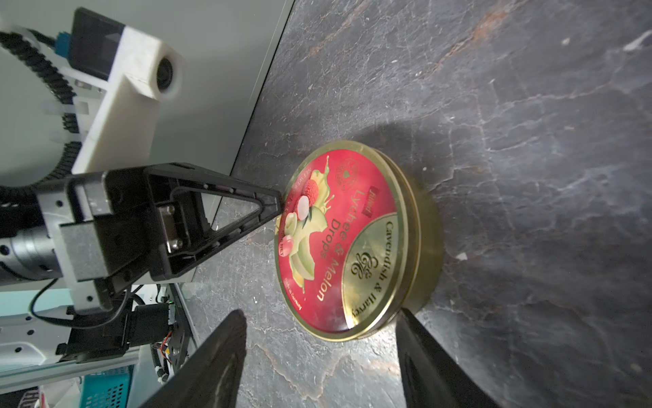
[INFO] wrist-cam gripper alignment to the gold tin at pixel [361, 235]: 0.02 m right, then 0.02 m up.
